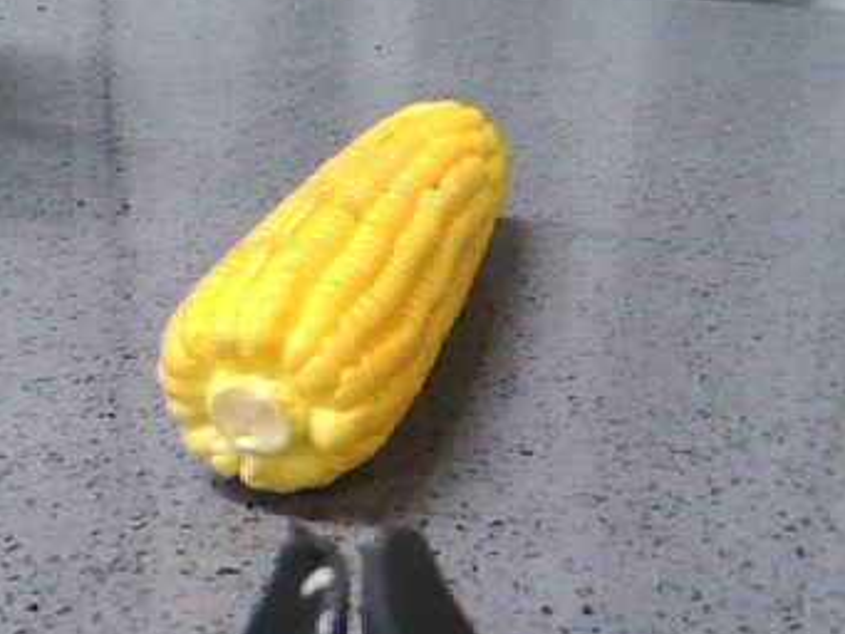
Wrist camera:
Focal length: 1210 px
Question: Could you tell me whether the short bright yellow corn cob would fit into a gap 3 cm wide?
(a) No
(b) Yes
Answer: (a) No

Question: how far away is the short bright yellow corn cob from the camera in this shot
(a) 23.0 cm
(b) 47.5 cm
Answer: (a) 23.0 cm

